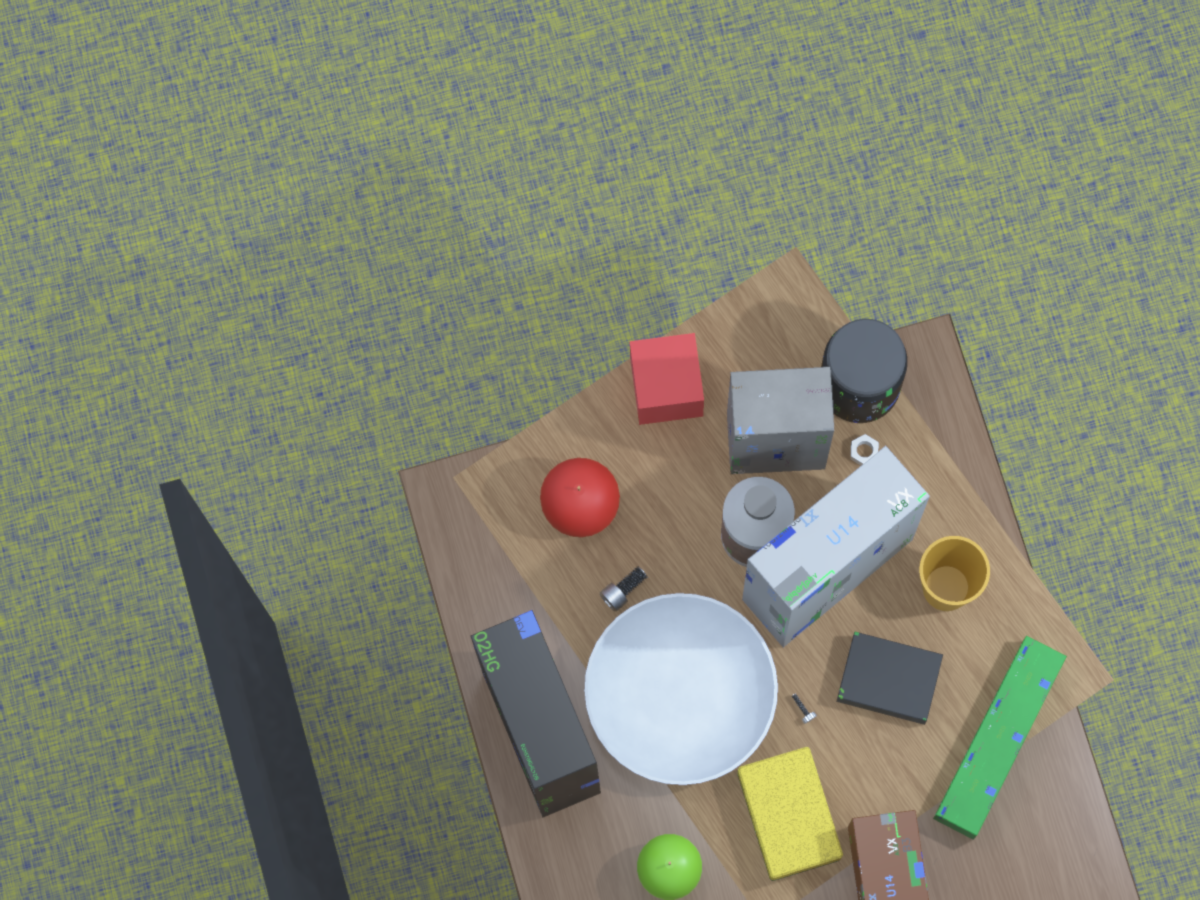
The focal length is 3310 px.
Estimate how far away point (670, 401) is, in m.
3.155
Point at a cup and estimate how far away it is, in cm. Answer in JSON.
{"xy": [953, 572], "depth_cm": 317.8}
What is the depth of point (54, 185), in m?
3.926
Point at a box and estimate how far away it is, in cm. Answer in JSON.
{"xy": [537, 713], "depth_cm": 293.2}
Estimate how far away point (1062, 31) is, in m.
3.948
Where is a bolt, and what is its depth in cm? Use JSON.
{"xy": [622, 589], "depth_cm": 316.6}
